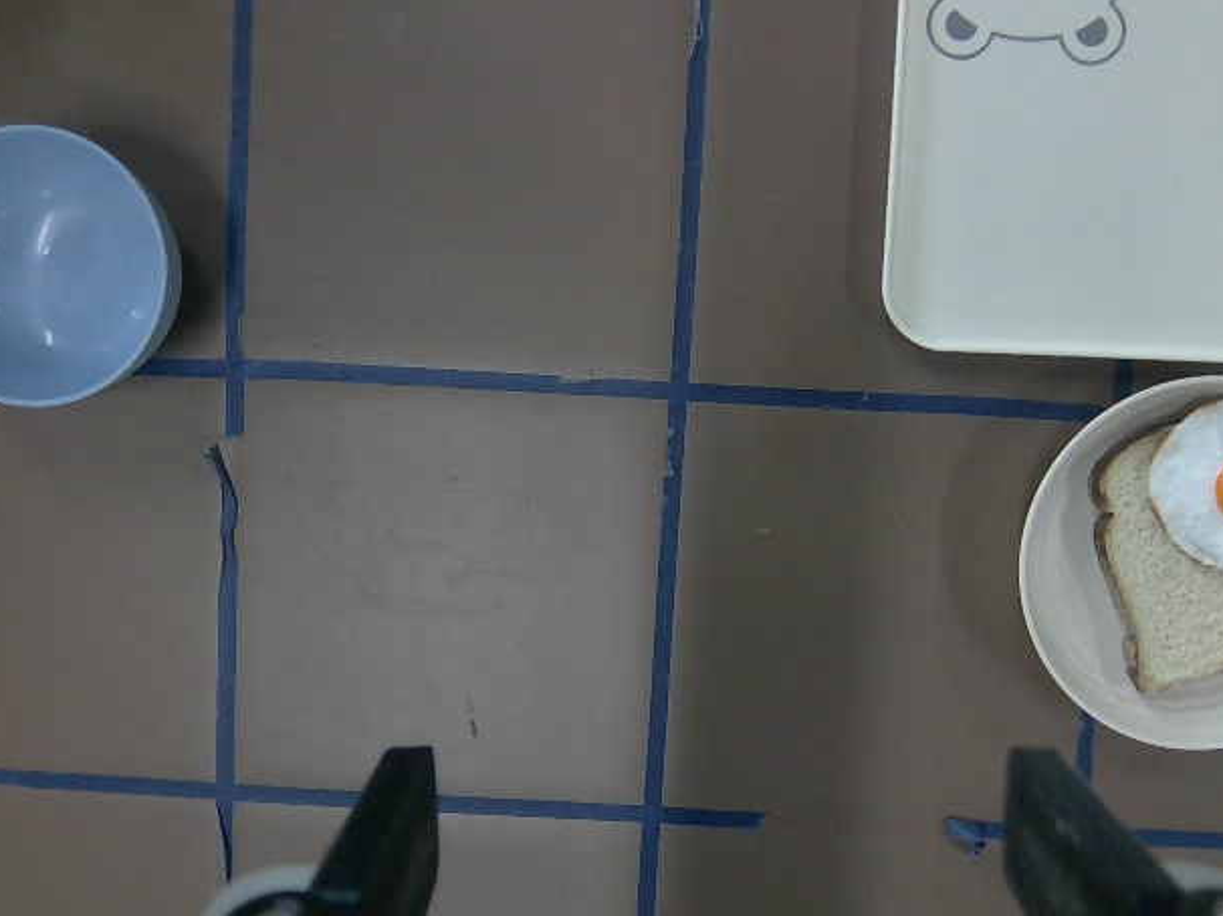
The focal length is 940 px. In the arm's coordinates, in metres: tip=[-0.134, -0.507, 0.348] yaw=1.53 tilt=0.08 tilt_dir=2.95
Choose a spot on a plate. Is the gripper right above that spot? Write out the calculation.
Plate: pixel (1060, 576)
Where the gripper would land: (662, 520)
Error right in the image ≈ 0.216 m
Error up in the image ≈ -0.035 m
Image right, in the arm's axes = (cos(yaw), sin(yaw)) = (cos(1.53), sin(1.53)) = (0.041, 0.999)
Image up, in the arm's axes = (-sin(yaw), cos(yaw)) = (-0.999, 0.041)
Move = error right * image right + error up * image up = 0.216 * (0.041, 0.999) + (-0.035) * (-0.999, 0.041) = (0.044, 0.214) m
Goal = tip + move = (-0.134, -0.507) + (0.044, 0.214) = (-0.090, -0.293) m
Length of the move = sqrt(0.044^2 + 0.214^2) = 0.218 m
Lined up (within 0.02 m)? 0.218 >= 0.02, so no
